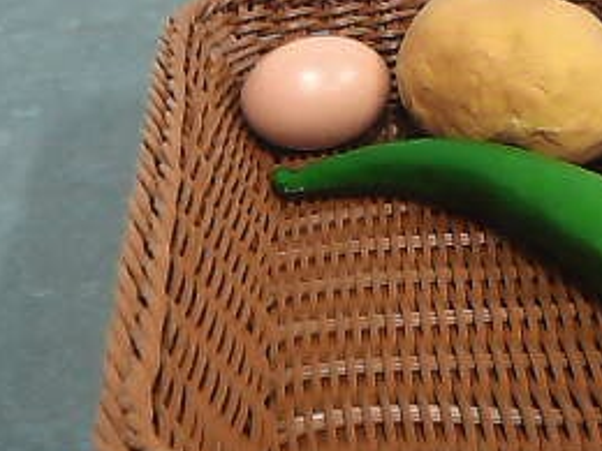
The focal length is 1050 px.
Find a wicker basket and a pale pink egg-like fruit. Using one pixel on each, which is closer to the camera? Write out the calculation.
Wicker basket: pixel (200, 394), depth ≈ 25.7 cm
Pale pink egg-like fruit: pixel (318, 91), depth ≈ 39.7 cm
Comparison: 25.7 < 39.7
Answer: wicker basket
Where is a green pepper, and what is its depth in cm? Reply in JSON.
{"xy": [552, 211], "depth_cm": 31.9}
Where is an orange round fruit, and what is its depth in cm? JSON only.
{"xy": [524, 72], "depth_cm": 35.8}
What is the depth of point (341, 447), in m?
0.282
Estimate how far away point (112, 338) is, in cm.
24.1
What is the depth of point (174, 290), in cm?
26.5
